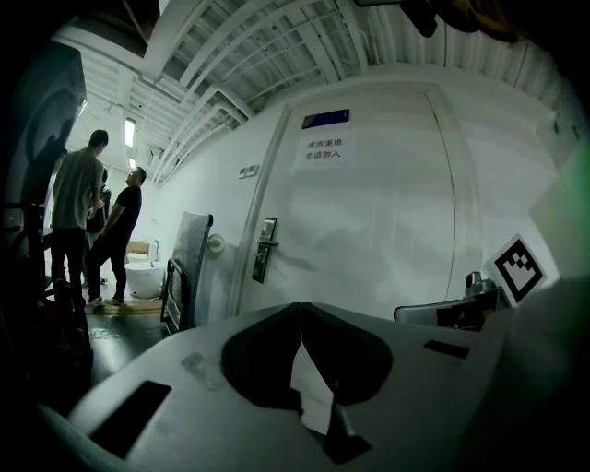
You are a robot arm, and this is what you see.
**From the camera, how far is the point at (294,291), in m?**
~0.569 m

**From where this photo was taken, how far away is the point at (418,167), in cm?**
~41.2 cm

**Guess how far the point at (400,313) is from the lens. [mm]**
~141 mm

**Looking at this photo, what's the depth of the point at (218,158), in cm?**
~129.3 cm

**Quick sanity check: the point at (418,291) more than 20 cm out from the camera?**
yes

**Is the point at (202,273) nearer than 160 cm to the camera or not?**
yes

